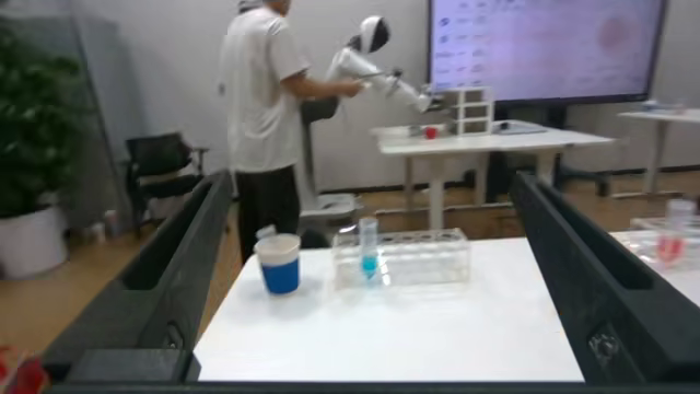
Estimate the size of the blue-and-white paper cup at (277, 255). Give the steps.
True span ≈ 10.0 cm
Edge pixels: (277, 235), (277, 293)
Span in the image = 293 - 235 = 58 px
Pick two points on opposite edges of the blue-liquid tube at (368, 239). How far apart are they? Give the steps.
True span ≈ 10.8 cm
Edge pixels: (368, 218), (368, 278)
Span in the image = 278 - 218 = 60 px
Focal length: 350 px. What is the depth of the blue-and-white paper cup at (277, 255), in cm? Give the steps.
Distance = focal length * true span / span in the image = 350 * 10.0 / 58 = 60.3 cm
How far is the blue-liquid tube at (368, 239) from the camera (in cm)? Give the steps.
Distance = focal length * true span / span in the image = 350 * 10.8 / 60 = 63.0 cm
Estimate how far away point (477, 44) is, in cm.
296.3
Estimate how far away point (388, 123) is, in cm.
354.3
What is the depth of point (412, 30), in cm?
317.0
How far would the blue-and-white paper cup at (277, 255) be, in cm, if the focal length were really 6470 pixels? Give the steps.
Distance = focal length * true span / span in the image = 6470 * 10.0 / 58 = 1115.5 cm
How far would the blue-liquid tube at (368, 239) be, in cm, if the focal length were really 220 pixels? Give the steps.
Distance = focal length * true span / span in the image = 220 * 10.8 / 60 = 39.6 cm
